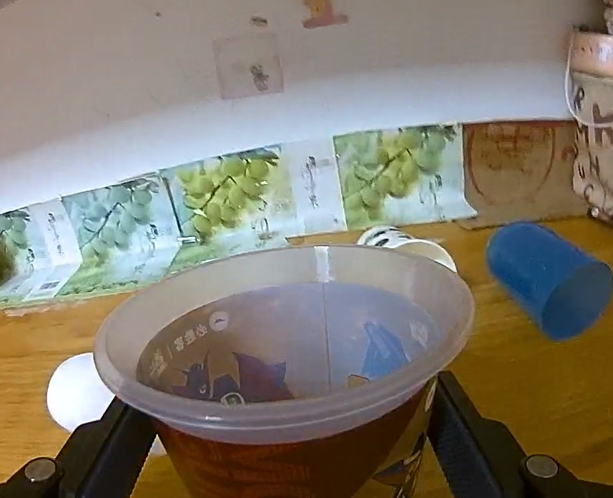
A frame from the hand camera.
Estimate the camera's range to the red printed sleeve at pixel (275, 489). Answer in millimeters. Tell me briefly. From the lens, the red printed sleeve at pixel (275, 489) is about 79 mm away.
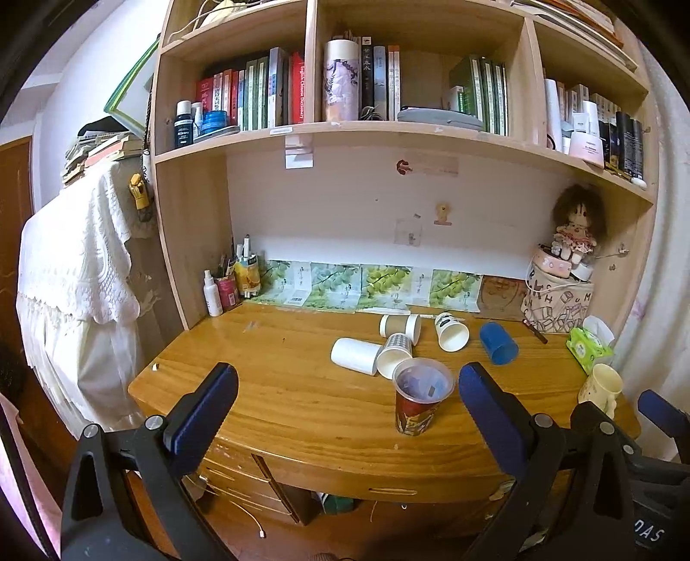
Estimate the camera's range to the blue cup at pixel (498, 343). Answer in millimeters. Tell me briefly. From the lens, the blue cup at pixel (498, 343) is about 490 mm away.
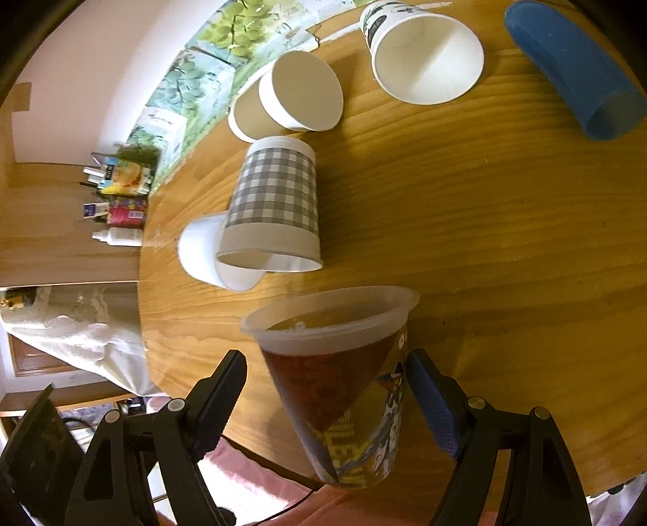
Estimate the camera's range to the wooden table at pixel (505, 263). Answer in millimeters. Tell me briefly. From the lens, the wooden table at pixel (505, 263) is about 113 mm away.
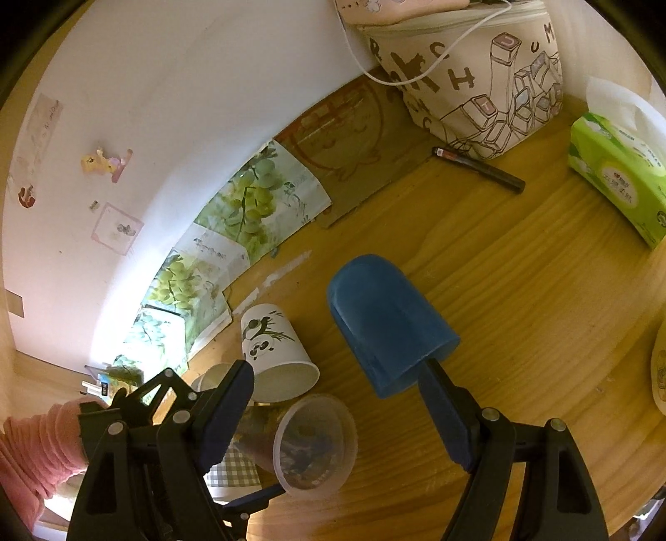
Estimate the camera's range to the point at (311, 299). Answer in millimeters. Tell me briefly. From the lens, the point at (311, 299) is about 282 mm away.
